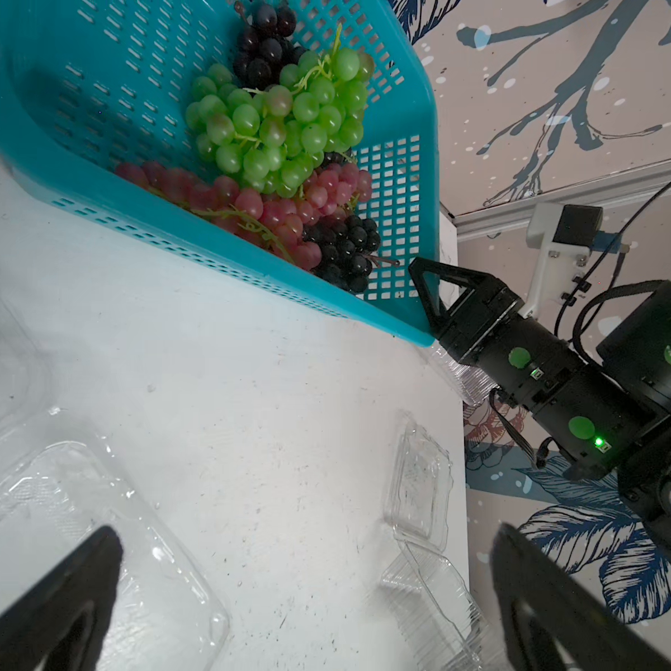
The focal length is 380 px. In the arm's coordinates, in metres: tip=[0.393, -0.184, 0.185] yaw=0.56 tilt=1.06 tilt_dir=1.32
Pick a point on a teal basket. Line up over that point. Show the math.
Teal basket: pixel (72, 75)
Where the gripper would land: (50, 469)
Offset right in the picture: about -0.013 m, ignoring height (the point only appears right of the landing spot because of the viewpoint)
Offset up in the picture: about 0.207 m
Picture right, in the arm's axes = (cos(yaw), sin(yaw)) = (cos(0.56), sin(0.56)) = (0.847, 0.531)
Picture up, in the arm's axes = (-sin(yaw), cos(yaw)) = (-0.531, 0.847)
Move = offset right * picture right + offset up * picture up = -0.013 * (0.847, 0.531) + 0.207 * (-0.531, 0.847) = (-0.121, 0.168) m
Target = tip + move = (0.393, -0.184) + (-0.121, 0.168) = (0.272, -0.016) m
Length of the move = sqrt((-0.121)^2 + 0.168^2) = 0.207 m
Lined up to begin with (within 0.02 m)? 0.207 >= 0.02, so no
